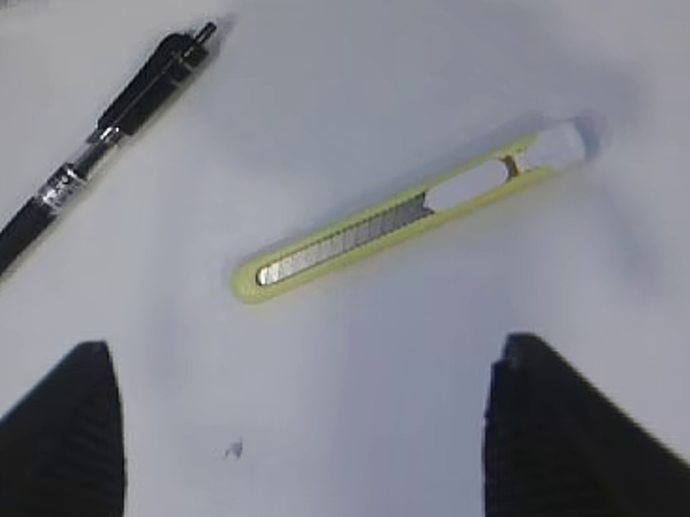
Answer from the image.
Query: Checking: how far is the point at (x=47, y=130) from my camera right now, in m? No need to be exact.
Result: around 0.35m
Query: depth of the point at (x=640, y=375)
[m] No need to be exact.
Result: around 0.30m
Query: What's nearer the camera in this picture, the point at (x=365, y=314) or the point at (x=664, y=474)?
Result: the point at (x=664, y=474)
